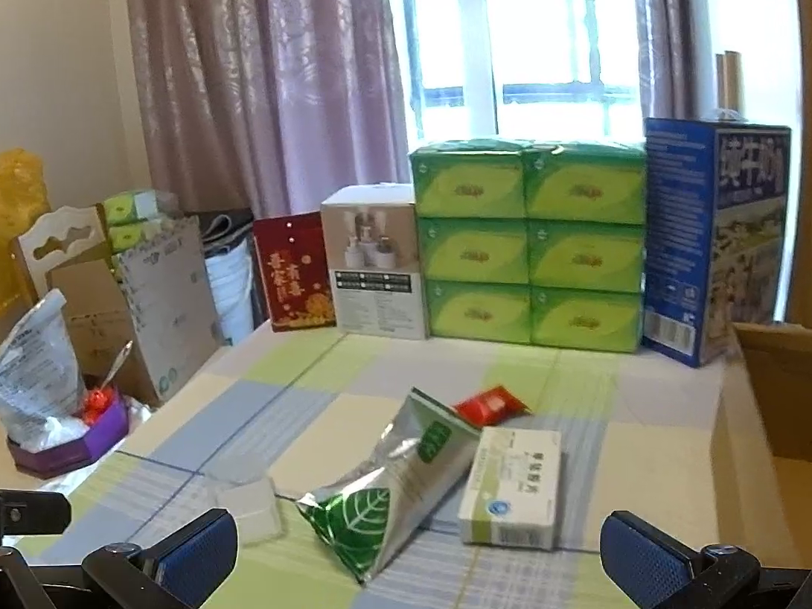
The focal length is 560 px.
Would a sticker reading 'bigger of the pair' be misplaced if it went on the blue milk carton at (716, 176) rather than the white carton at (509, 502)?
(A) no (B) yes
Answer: (A)
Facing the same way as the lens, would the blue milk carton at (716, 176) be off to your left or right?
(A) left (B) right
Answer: (B)
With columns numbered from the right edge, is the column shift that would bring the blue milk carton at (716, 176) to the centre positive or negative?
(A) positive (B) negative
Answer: (A)
